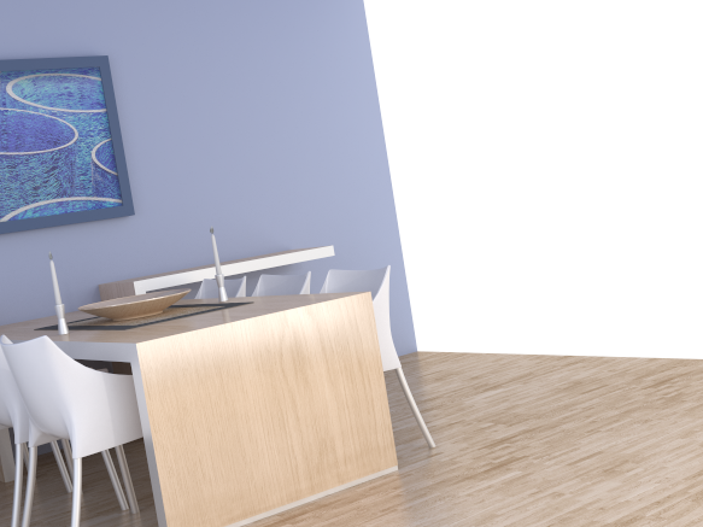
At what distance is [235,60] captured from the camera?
21.6 feet

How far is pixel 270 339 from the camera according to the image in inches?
154

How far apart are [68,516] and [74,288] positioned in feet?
6.06

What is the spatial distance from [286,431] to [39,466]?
208cm

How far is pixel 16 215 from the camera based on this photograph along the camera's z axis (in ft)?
18.7

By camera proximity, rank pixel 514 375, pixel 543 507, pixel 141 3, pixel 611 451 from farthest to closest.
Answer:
pixel 141 3
pixel 514 375
pixel 611 451
pixel 543 507

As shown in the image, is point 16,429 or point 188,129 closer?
point 16,429

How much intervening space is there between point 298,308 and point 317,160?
3.04 m

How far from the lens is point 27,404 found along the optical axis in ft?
12.5

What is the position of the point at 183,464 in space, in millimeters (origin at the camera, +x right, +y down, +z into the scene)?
(-574, 691, 3685)

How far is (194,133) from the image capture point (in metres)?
6.41

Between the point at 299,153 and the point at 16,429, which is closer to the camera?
the point at 16,429

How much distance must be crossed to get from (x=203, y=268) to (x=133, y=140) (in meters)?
0.87

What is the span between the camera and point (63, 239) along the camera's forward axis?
5901 mm

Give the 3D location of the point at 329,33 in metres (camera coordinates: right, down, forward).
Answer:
(-0.14, -1.51, 7.02)

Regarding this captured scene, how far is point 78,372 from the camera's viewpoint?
3.65 meters

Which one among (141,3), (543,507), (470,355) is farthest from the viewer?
(470,355)

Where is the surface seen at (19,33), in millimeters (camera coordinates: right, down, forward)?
(-1782, -1239, 5815)

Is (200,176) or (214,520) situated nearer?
(214,520)

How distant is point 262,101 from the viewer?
669 centimetres

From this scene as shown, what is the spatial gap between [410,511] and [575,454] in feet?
2.53

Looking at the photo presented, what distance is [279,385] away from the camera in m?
3.92

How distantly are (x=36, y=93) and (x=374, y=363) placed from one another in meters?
2.72
